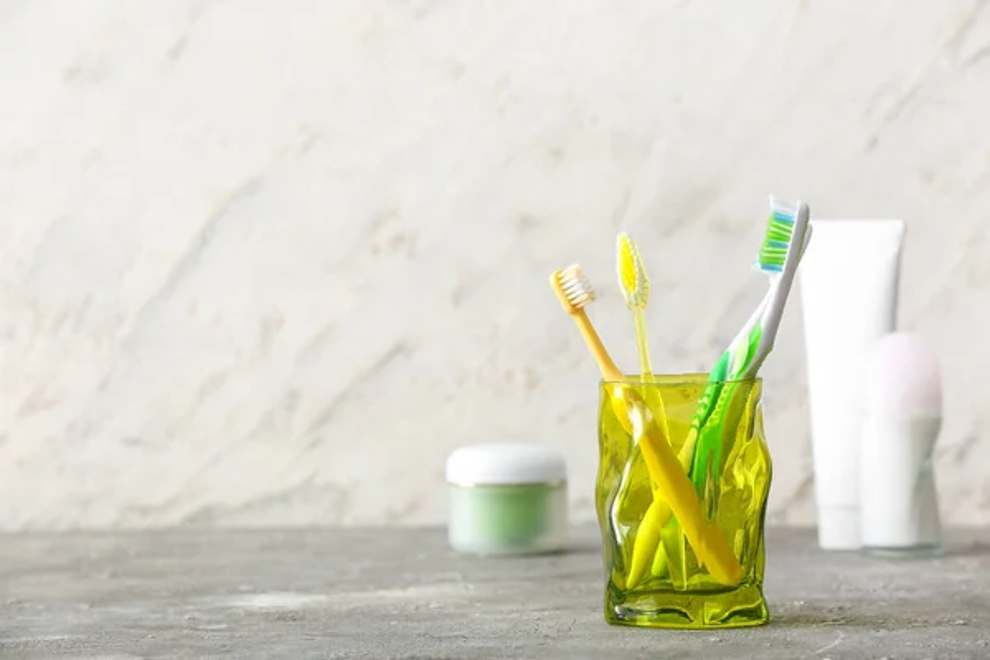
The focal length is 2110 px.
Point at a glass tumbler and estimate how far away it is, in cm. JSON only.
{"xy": [682, 500], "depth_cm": 89.2}
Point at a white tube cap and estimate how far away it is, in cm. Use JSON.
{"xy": [505, 464], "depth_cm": 116.8}
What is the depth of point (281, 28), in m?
1.33
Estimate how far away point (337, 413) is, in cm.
133.0
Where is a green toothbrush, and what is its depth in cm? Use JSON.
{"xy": [748, 339], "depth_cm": 90.8}
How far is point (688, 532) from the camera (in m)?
0.89
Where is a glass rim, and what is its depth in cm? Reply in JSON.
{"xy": [677, 380], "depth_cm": 93.7}
